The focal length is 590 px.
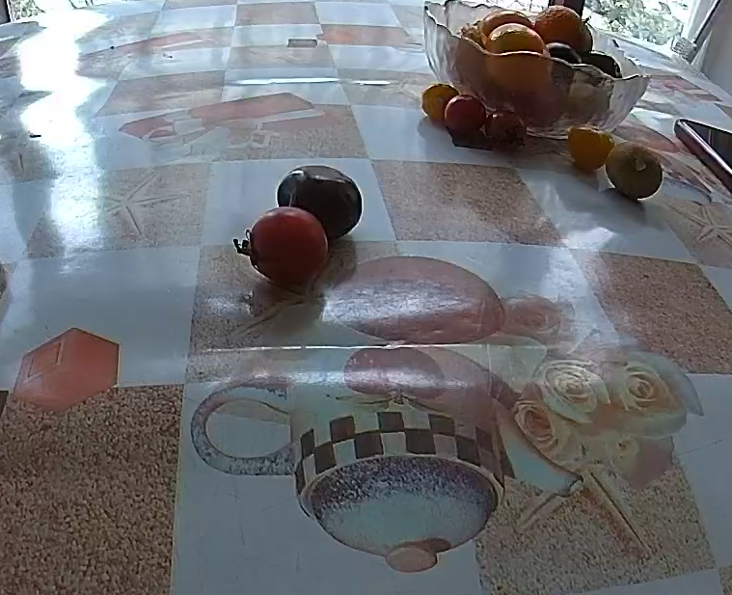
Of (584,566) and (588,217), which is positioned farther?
(588,217)

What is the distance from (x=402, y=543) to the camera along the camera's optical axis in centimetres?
11.8

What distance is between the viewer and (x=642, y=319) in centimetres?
19.0

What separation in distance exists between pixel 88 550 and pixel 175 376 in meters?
0.05

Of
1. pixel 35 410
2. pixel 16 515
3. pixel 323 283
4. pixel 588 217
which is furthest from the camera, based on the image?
pixel 588 217

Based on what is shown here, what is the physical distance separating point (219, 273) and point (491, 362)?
3.41 inches

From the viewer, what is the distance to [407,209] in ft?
0.73

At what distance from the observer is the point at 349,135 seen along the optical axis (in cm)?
27.1

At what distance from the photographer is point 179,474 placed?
12.6 centimetres

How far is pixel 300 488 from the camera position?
127mm

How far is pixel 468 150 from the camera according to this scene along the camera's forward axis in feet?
0.89

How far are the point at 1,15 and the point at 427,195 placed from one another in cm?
178.2

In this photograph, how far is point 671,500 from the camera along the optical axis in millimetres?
134

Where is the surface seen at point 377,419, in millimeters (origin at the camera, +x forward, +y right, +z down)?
(144, 3, 30)

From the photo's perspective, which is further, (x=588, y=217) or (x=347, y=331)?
(x=588, y=217)

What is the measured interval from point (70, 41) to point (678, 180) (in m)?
0.44

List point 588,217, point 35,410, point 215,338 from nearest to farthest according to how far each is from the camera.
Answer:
point 35,410
point 215,338
point 588,217

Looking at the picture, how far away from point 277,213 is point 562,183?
0.15m

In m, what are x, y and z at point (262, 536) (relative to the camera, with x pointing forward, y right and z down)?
(0.116, -0.021, 0.050)

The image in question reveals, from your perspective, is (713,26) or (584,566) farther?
(713,26)

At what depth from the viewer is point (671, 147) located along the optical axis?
1.093 ft

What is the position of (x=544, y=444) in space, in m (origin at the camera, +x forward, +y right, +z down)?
(0.143, 0.046, 0.035)

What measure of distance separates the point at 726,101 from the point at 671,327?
16.09 inches
